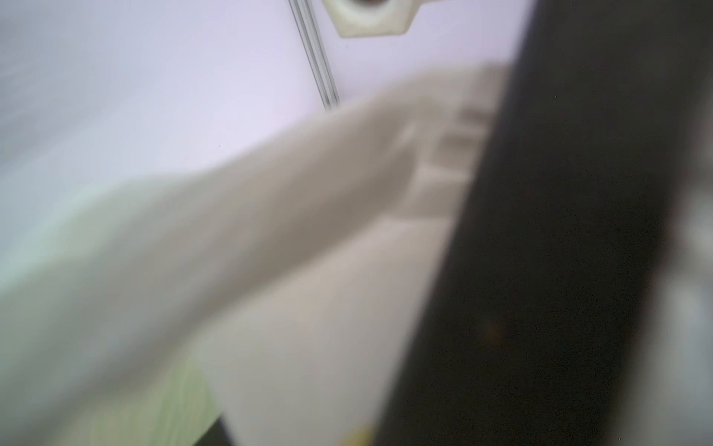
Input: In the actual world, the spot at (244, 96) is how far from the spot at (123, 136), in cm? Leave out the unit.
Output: 20.1
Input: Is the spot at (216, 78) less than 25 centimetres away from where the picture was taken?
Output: nope
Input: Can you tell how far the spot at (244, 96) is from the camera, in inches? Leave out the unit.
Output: 18.3
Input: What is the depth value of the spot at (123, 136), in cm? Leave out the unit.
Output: 34.0
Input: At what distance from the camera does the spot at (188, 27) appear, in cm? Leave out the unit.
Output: 37.5
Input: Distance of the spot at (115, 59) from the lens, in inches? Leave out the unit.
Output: 12.6
